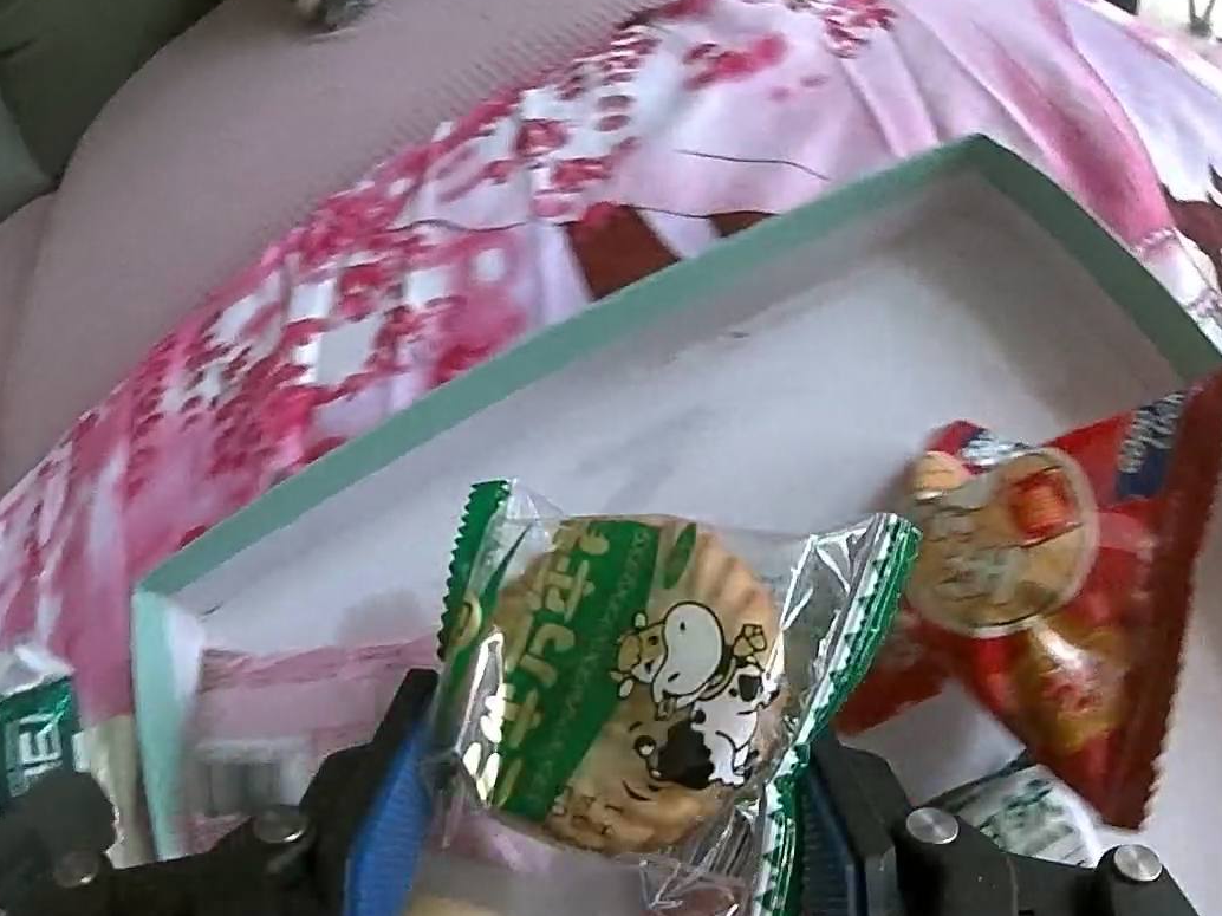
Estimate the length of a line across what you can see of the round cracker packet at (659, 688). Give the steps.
Real size ≈ 5.4 cm
Opposite edges: (444, 623), (813, 736)
Apparent size = sqrt((813 - 444)^2 + (736 - 623)^2) = 386 px
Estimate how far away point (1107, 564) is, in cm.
8.9
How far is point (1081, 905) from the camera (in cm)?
6.1
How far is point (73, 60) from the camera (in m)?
0.549
